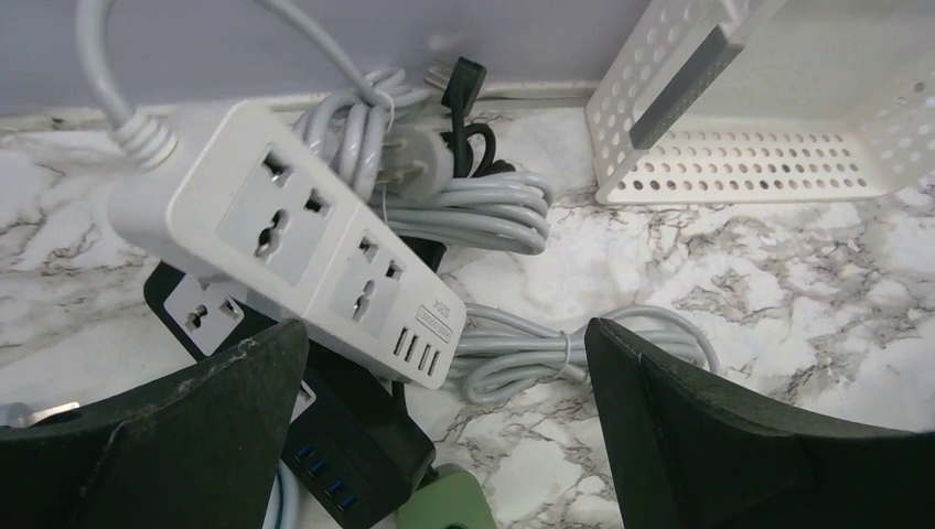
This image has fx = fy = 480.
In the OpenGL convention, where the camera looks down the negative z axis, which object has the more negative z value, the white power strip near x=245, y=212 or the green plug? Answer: the green plug
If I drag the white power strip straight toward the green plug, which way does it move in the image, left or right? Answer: right
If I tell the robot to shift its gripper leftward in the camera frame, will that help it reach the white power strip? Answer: yes
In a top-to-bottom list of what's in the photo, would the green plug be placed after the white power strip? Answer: yes
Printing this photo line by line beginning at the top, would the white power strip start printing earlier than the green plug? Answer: yes
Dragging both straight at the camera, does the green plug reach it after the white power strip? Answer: yes
